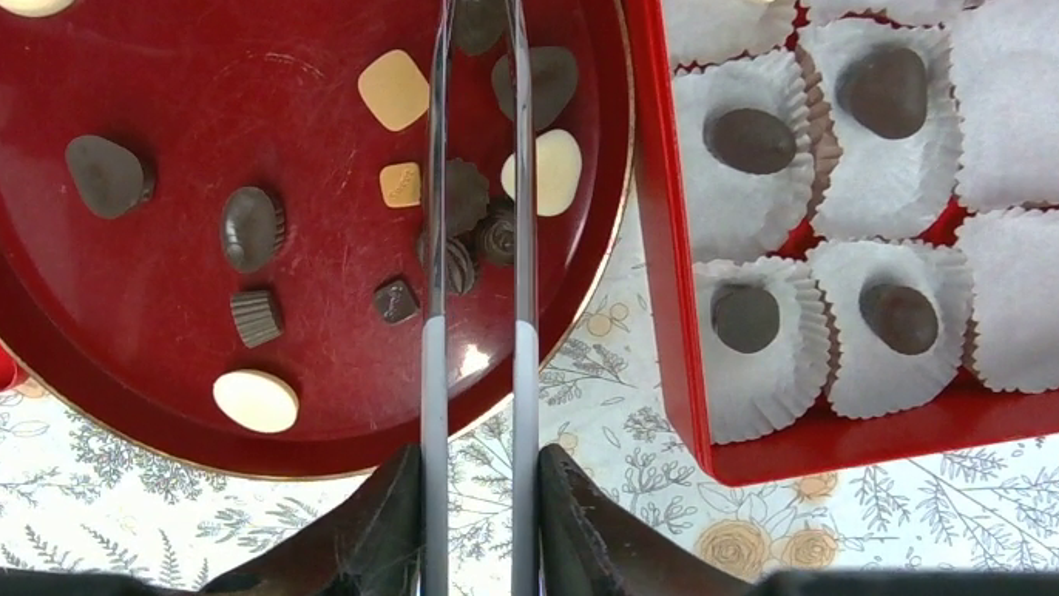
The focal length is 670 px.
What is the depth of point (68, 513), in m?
0.35
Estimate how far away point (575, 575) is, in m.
0.09
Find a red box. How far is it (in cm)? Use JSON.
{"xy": [974, 417], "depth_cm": 28.8}
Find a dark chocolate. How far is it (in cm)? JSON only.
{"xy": [747, 135], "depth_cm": 27.1}
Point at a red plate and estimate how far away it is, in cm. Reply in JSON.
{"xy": [210, 81], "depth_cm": 28.3}
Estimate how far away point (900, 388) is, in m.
0.30
